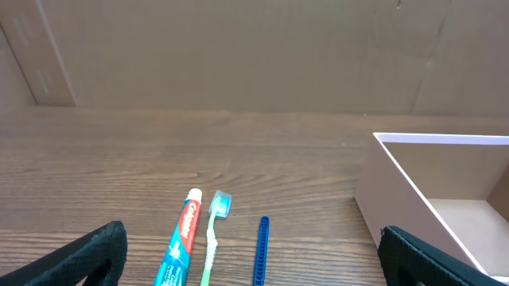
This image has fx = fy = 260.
If a sheet were pulled sideways across the picture so it covered the toothpaste tube seen at x=183, y=243 before the razor seen at x=261, y=250, which side would it come from, right or left? Left
If the container seen at x=398, y=179 were pushed to the left in the image, would it end up nearer the photo's centre? Yes
A tool is carried from the toothpaste tube seen at x=183, y=243 straight over to the razor seen at x=261, y=250. Does it head right or left in the picture? Right
In the camera's view, shifting the gripper which way, right or left, would widen the sideways gap to the toothbrush seen at x=212, y=233? Right
